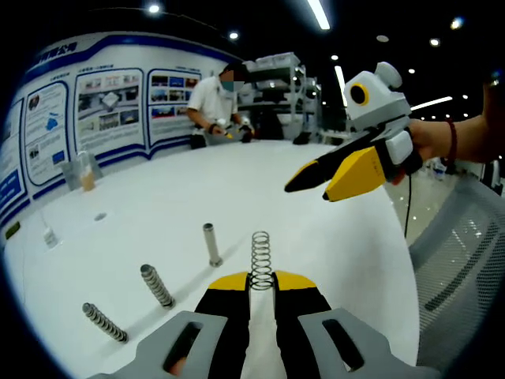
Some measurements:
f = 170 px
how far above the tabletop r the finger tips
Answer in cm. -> about 6.0 centimetres
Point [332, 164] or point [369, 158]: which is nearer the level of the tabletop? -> point [332, 164]
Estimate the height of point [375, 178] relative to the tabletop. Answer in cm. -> about 13.2 centimetres
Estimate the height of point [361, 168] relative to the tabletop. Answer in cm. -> about 13.8 centimetres
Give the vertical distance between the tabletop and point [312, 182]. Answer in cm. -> about 9.8 centimetres
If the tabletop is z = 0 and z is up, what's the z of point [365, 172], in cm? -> about 13.6 centimetres
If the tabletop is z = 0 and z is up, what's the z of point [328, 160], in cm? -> about 12.3 centimetres
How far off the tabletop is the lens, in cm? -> about 15.9 centimetres
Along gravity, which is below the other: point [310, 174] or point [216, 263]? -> point [216, 263]
